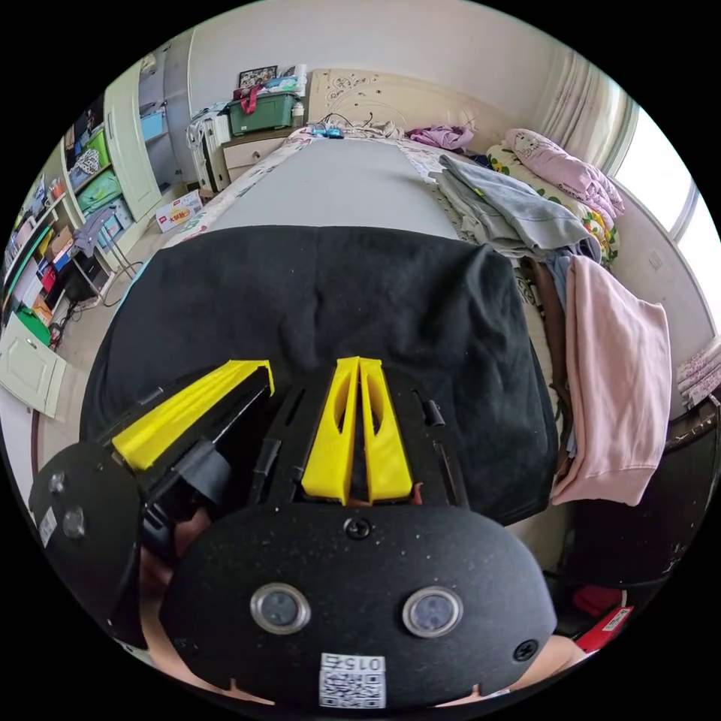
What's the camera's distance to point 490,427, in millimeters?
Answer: Roughly 172 millimeters.
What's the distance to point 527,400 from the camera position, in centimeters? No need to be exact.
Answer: 19 centimeters.
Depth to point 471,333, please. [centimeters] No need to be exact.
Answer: Around 20 centimeters.
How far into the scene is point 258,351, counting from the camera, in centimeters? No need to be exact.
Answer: Estimated at 18 centimeters.
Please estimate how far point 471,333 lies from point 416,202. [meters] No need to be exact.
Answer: Roughly 0.40 meters in a straight line.
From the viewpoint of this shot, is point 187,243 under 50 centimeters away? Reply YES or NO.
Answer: YES
